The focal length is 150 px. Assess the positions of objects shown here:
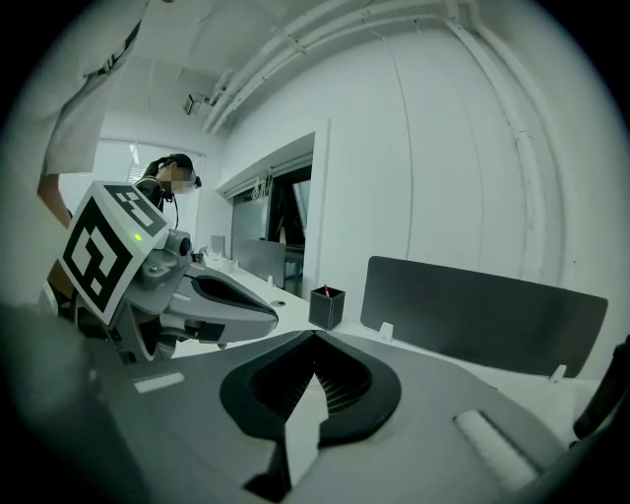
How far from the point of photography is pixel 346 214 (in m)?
0.735

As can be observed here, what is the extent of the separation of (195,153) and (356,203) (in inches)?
104.44

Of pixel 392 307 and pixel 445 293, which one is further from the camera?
pixel 392 307

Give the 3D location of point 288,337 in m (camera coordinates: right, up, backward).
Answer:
(-0.018, -0.057, -0.096)

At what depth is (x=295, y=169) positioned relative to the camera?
48.02 inches

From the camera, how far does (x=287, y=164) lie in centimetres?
122.6

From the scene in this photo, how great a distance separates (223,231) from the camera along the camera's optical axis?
2234 mm

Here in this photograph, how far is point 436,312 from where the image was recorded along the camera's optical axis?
12.24 inches

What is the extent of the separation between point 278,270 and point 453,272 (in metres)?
0.701

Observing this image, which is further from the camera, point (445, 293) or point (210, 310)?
point (445, 293)

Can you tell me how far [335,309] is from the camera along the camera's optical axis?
0.444m

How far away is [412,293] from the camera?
35.5 centimetres

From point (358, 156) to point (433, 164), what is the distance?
1.193ft

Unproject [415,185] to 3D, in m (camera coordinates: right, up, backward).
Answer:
(0.426, 0.295, -0.530)

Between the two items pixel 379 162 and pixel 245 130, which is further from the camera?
pixel 245 130

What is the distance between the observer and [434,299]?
12.48 inches

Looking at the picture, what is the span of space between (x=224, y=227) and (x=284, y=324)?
2.353 m

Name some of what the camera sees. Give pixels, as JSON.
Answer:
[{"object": "person", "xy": [177, 173]}]
